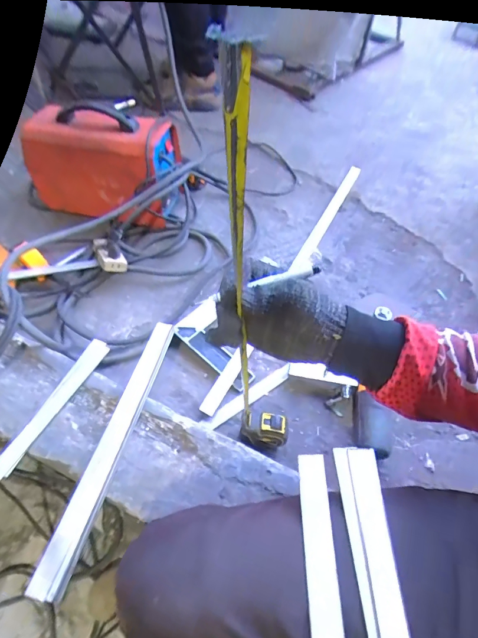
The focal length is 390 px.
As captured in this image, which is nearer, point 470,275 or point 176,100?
point 470,275

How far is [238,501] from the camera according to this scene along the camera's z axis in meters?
0.504

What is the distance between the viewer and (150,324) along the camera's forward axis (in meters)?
0.803

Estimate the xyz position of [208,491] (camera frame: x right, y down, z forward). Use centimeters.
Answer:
(-4.0, 22.8, 50.9)

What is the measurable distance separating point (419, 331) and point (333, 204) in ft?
2.595

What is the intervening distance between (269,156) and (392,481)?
88.1cm

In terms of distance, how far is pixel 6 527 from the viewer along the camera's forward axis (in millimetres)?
817

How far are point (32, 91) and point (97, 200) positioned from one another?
63.2 centimetres

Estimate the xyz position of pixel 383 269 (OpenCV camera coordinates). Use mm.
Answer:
(327, -113, 874)

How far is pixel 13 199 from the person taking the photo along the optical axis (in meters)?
1.002

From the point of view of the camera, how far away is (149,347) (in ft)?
2.054

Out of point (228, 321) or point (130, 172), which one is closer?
point (228, 321)

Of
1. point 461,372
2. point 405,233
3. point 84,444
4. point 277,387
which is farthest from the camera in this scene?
point 405,233

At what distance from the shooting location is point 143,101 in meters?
1.237

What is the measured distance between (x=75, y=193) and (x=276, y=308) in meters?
0.734

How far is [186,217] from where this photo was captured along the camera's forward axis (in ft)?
3.015

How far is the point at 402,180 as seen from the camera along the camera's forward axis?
1076 mm

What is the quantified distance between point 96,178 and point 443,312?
803 millimetres

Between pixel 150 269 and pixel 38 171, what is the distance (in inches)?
13.48

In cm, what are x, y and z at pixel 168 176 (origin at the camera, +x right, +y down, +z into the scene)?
(-15.1, -30.4, 82.5)

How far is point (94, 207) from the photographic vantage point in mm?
913

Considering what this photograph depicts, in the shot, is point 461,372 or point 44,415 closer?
point 461,372

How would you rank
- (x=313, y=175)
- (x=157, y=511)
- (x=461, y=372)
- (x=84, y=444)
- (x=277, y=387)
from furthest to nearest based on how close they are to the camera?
(x=313, y=175)
(x=277, y=387)
(x=84, y=444)
(x=157, y=511)
(x=461, y=372)
